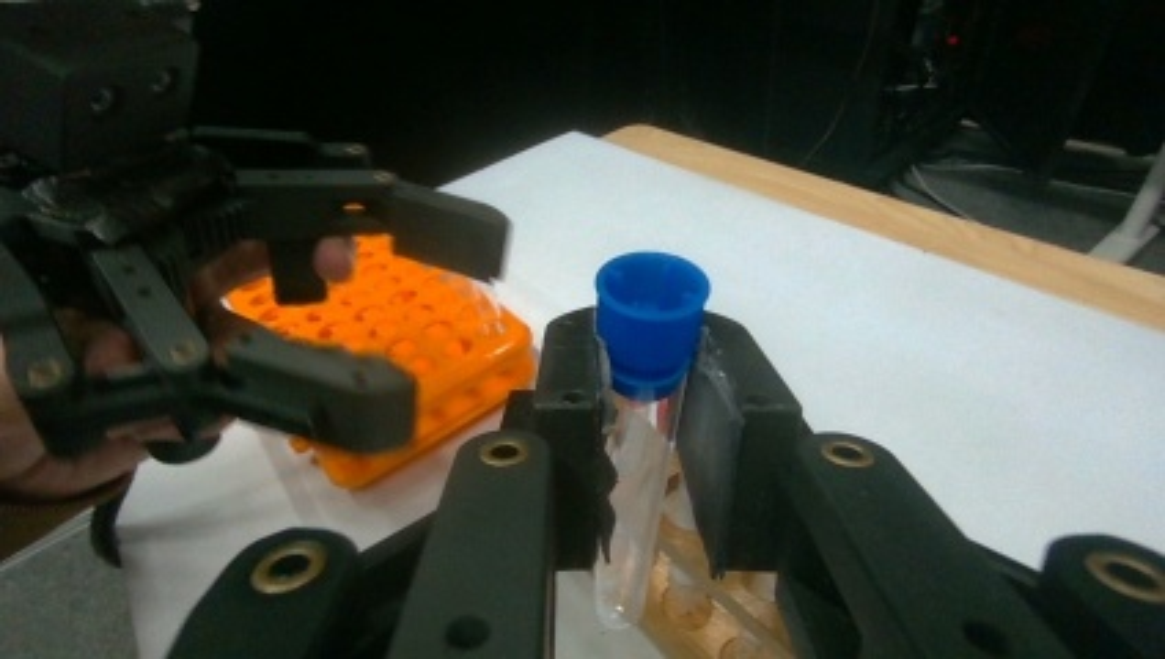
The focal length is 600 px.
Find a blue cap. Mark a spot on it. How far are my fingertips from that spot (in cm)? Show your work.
Where the fingertips would meet: pixel (628, 363), depth ≈ 11.2 cm
Blue cap: pixel (652, 286), depth ≈ 7.7 cm
Forward = object depth − fingertip depth = 7.7 − 11.2 = -3.5 cm
Right of the fingertips ≈ 0.0 cm
Down from the fingertips ≈ -1.2 cm
Straight-line distance = √(forward² + right² + down²) = √((-3.5)² + 0.0² + (-1.2)²) = 3.7 cm
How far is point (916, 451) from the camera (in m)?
0.29
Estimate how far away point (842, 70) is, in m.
1.41
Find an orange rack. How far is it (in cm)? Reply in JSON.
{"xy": [410, 311], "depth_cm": 35.4}
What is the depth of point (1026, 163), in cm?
151.1
